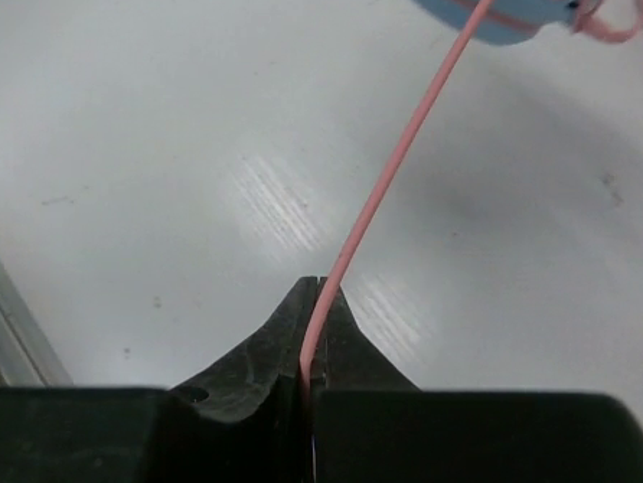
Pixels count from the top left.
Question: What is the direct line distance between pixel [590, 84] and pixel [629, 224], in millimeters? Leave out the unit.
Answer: 111

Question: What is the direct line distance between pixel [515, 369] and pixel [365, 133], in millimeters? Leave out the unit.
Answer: 202

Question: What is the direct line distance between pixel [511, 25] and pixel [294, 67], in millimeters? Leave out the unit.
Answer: 266

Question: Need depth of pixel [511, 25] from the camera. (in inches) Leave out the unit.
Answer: 8.5

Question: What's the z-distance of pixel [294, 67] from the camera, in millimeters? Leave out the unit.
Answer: 458

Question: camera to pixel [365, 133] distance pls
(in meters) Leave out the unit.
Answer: 0.433

